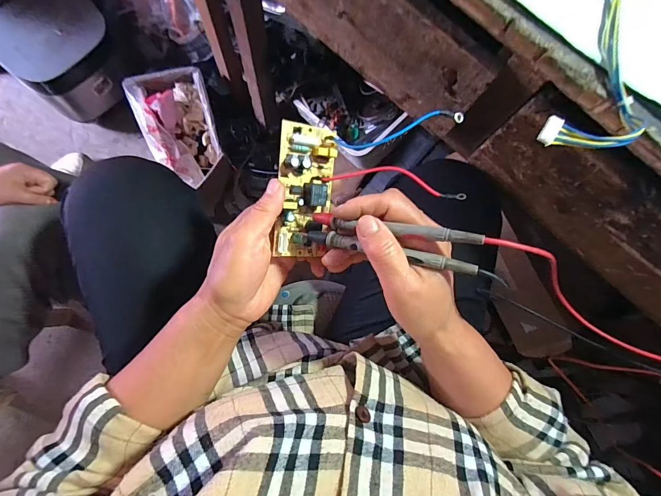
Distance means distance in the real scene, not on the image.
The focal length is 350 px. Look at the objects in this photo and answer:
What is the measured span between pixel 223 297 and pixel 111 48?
101.1 centimetres

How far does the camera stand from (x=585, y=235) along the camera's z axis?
15.63 inches

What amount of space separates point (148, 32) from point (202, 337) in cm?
106.0

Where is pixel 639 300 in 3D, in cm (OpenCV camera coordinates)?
(37.1, 6.2, 41.8)

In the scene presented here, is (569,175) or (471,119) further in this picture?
(471,119)

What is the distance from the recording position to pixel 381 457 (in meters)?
0.237

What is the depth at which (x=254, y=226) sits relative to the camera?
0.267m

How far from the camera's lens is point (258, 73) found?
742mm

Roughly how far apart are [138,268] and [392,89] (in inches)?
14.58

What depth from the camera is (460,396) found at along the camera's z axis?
301mm

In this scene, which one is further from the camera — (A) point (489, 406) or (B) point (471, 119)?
(B) point (471, 119)

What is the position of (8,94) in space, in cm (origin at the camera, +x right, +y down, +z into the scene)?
(-96.4, -46.1, 104.0)

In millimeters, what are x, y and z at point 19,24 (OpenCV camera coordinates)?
(-731, -526, 816)

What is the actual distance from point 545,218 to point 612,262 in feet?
0.287

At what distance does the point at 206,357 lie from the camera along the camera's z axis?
286 millimetres

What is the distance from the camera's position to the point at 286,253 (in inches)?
11.84

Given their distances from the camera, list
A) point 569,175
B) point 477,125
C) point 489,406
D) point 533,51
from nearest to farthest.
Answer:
1. point 533,51
2. point 489,406
3. point 569,175
4. point 477,125

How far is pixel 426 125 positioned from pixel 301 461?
1.281 feet

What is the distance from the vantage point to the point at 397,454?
24.0 cm

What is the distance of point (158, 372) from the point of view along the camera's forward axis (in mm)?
274

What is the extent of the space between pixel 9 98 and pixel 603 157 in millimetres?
1451

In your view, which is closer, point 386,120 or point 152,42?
point 386,120

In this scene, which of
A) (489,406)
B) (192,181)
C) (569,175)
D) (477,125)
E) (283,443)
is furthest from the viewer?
(192,181)
